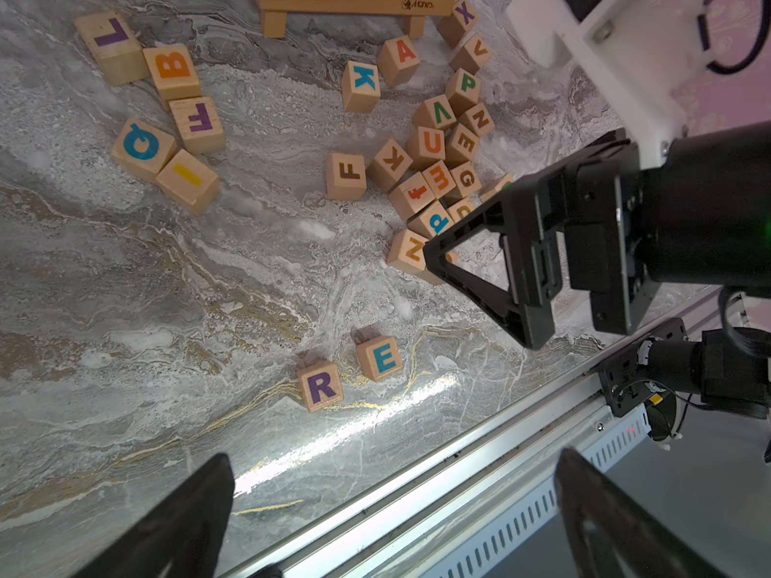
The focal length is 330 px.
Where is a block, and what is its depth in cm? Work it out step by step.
Position in the image: (114, 48)
Edges: (94, 57), (134, 35)
Apparent size = √((134 − 94)² + (57 − 35)²) = 46 px
True size ≈ 3.1 cm
Depth = focal length × true size / apparent size = 330 × 3.1 / 46 = 22.2 cm
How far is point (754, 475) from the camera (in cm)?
55.4
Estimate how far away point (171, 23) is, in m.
0.28
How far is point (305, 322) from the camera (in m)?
0.29
